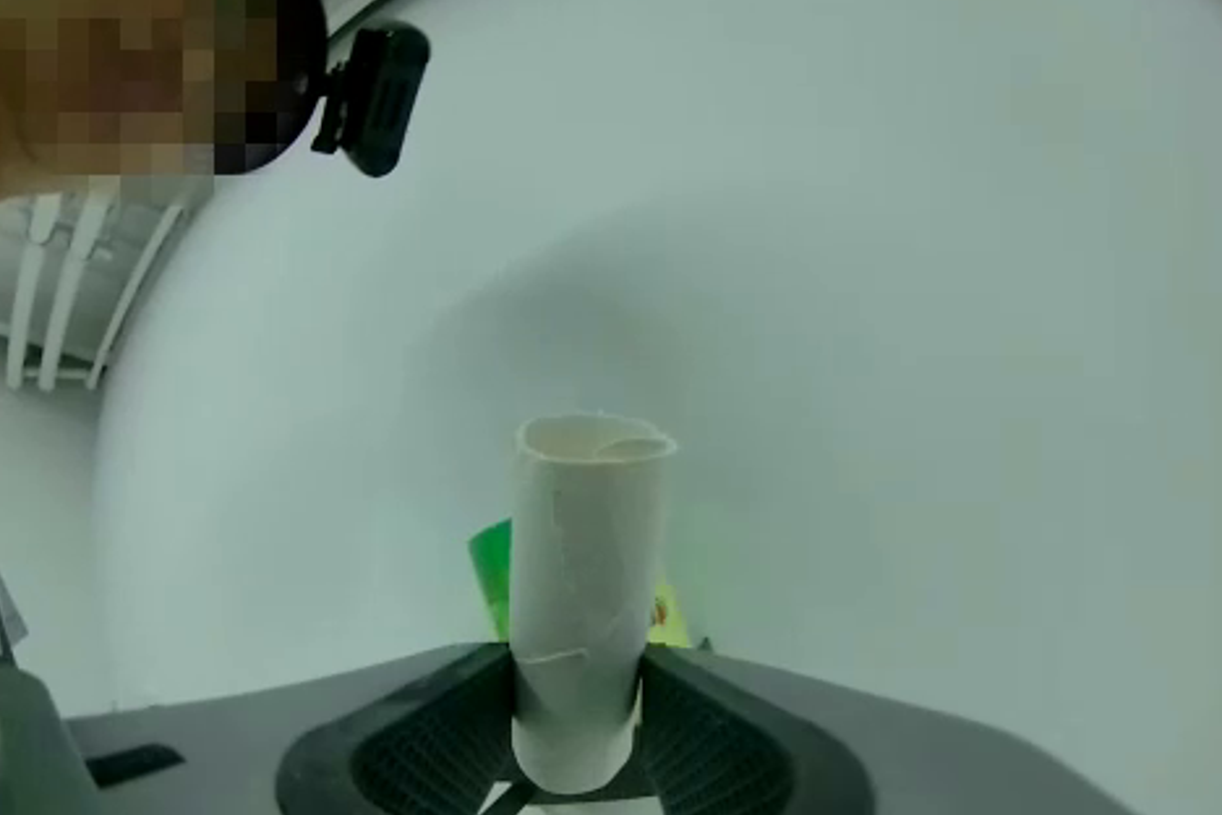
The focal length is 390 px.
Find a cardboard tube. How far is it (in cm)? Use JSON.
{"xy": [586, 471], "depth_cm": 8.1}
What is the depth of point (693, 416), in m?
0.232
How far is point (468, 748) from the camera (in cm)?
8.3
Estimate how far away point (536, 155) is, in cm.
31.8
